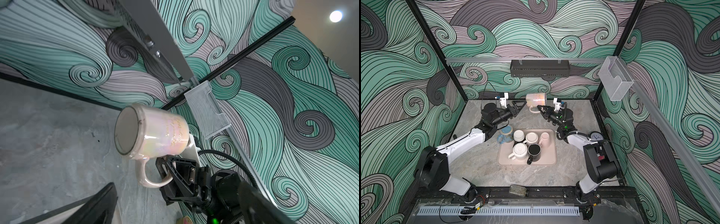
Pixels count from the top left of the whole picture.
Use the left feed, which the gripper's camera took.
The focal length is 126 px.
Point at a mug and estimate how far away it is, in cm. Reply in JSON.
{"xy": [161, 133], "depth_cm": 19.6}
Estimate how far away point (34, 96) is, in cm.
35.1
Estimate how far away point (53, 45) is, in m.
0.342
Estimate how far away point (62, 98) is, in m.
0.414
